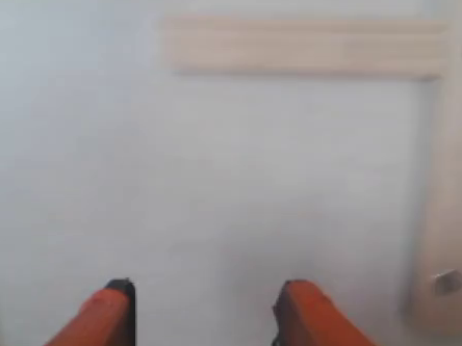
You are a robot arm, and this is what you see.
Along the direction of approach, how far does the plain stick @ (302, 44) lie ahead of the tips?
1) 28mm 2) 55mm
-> 2
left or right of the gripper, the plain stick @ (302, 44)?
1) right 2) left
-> 1
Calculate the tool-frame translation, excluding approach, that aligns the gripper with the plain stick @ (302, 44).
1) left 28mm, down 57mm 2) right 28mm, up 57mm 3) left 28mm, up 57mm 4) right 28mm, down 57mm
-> 2
